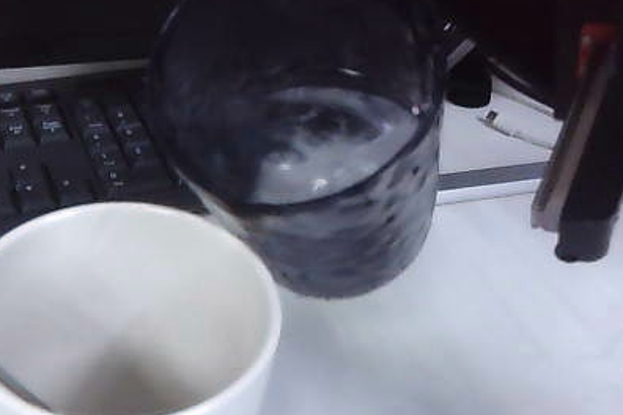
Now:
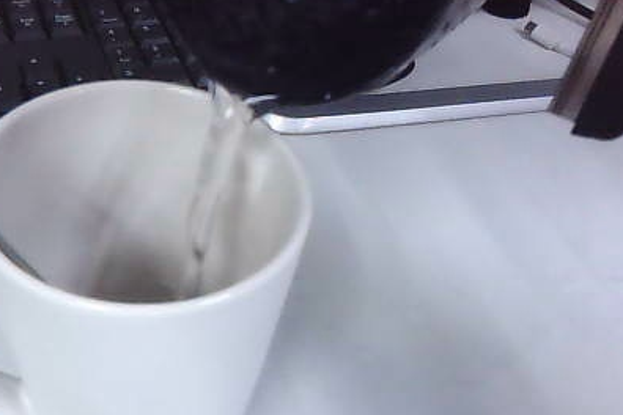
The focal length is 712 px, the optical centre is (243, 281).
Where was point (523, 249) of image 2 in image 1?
[494, 330]
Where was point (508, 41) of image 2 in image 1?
[472, 129]
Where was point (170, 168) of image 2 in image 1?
[151, 279]
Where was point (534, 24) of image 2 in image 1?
[495, 113]
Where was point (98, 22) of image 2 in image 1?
[84, 128]
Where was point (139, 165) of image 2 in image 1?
[122, 277]
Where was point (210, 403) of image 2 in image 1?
out of view
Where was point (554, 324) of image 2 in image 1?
[528, 404]
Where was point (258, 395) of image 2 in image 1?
out of view
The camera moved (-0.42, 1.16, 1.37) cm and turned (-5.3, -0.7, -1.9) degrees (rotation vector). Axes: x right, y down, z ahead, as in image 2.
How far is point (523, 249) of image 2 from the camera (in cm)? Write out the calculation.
Match in image 1: (494, 330)
Lens distortion: small
Without the rotation = (494, 330) rotated by (5.3, 0.7, 1.9) degrees = (502, 273)
Parallax in y = 273 - 249 = 24 px
Pixels from centre = 273 - 281 = -8 px
Depth = (focal length * move down - pixels from centre * move ahead) / parallax = (712 * 1.16 - (-8) * 1.37) / 24 = (825.92 - (-10.96)) / 24 = 836.88 / 24 = 34.9 cm
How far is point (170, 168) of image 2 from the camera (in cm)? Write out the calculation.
Match in image 1: (151, 279)
Lens distortion: small
Without the rotation = (151, 279) rotated by (5.3, 0.7, 1.9) degrees = (161, 210)
Parallax in y = 210 - 168 = 42 px
Pixels from centre = 210 - 281 = -71 px
Depth = (focal length * move down - pixels from centre * move ahead) / parallax = (712 * 1.16 - (-71) * 1.37) / 42 = (825.92 - (-97.27)) / 42 = 923.19 / 42 = 22.0 cm
